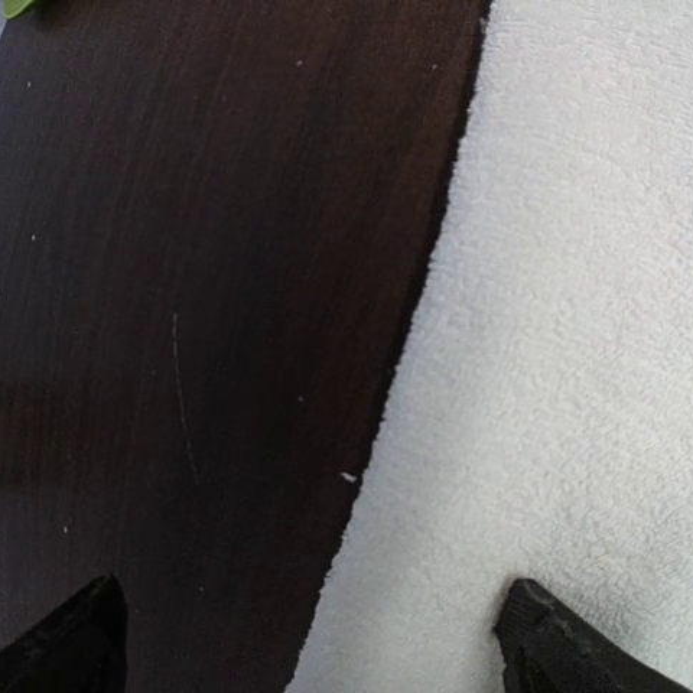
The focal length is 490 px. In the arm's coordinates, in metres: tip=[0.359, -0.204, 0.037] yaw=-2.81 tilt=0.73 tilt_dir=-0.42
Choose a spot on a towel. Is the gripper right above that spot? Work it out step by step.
Towel: pixel (568, 441)
Spot straight below the gripper: (370, 575)
Offset right in the image ≈ 0.047 m
Offset up in the image ≈ 0.037 m
Image right, in the arm's axes = (cos(yaw), sin(yaw)) = (cos(-2.81), sin(-2.81)) = (-0.946, -0.326)
Image up, in the arm's axes = (-sin(yaw), cos(yaw)) = (0.326, -0.946)
Move = offset right × image right + offset up × image up = 0.047 × (-0.946, -0.326) + 0.037 × (0.326, -0.946) = (-0.032, -0.050) m
Goal = tip + move = (0.359, -0.204) + (-0.032, -0.050) = (0.327, -0.254) m
Distance to move = √((-0.032)² + (-0.050)²) = 0.059 m
Lined up (within 0.02 m)? 0.059 ≥ 0.02, so no
